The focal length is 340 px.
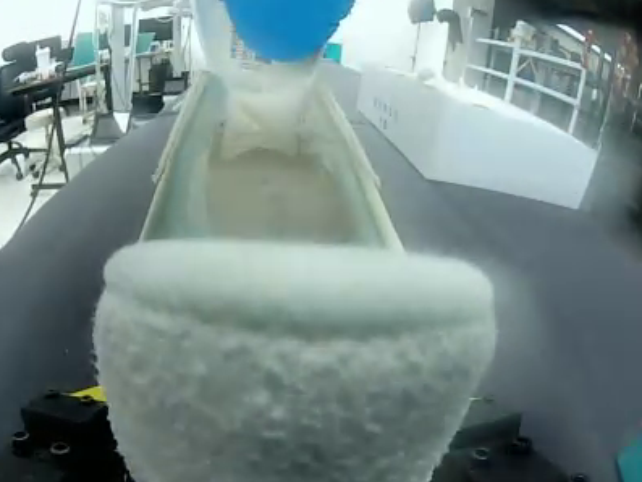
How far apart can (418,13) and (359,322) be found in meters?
4.898

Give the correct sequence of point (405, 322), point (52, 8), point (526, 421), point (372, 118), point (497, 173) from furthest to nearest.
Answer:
1. point (52, 8)
2. point (372, 118)
3. point (497, 173)
4. point (526, 421)
5. point (405, 322)

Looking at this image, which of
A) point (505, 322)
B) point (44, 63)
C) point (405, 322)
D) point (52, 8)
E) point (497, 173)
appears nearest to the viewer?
point (405, 322)

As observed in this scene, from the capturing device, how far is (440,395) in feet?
0.162

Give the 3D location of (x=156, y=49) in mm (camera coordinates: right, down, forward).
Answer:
(-1981, -2456, 3439)

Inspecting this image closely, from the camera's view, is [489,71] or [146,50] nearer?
[146,50]

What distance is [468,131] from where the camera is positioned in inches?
13.65

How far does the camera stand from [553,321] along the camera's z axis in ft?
0.656

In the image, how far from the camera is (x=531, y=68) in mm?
3064

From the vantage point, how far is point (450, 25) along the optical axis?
378.8 centimetres

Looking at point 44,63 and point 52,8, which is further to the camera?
point 52,8

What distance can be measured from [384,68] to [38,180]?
258.1cm

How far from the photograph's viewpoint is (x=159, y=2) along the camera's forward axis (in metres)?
1.373

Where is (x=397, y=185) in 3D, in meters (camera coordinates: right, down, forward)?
(0.080, -0.058, 0.349)

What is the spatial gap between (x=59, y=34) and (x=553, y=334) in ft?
18.388

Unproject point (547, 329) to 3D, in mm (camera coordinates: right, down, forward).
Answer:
(158, 57, 192)

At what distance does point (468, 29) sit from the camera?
151.80 inches

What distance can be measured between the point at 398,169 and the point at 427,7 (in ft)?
15.229

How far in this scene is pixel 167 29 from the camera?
3.100 m

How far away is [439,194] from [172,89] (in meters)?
3.244

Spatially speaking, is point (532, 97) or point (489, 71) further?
point (489, 71)

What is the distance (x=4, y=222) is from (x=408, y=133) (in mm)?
2213

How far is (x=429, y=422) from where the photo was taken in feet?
0.163
